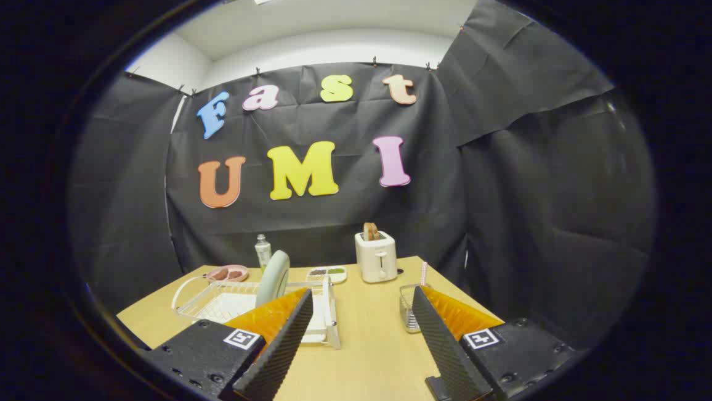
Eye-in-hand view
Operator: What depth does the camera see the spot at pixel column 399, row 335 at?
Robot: Approximately 32.8 cm.
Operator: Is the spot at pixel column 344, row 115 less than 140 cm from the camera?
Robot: Yes.
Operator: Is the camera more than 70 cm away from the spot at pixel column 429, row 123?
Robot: Yes.
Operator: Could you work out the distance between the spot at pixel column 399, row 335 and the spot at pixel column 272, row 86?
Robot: Approximately 151.0 cm.
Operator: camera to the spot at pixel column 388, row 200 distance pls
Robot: Approximately 104.1 cm.
